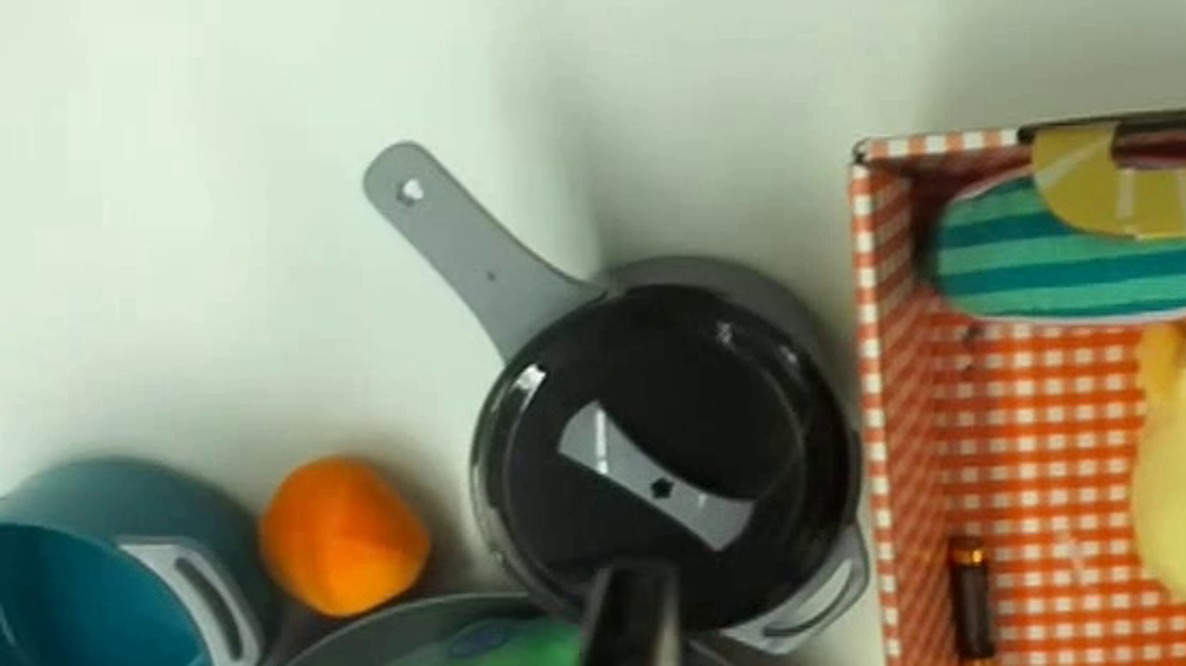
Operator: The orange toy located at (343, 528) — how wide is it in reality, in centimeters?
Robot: 5.6 centimeters
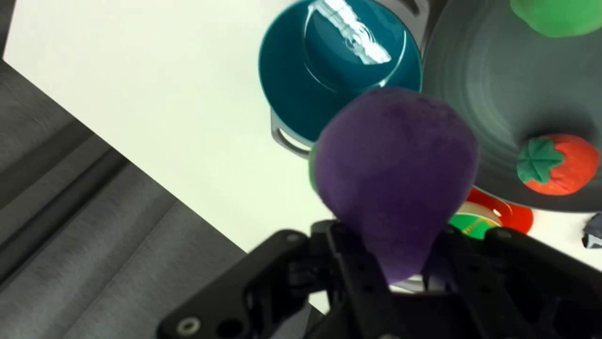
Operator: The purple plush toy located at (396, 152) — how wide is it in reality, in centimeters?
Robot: 5.6 centimeters
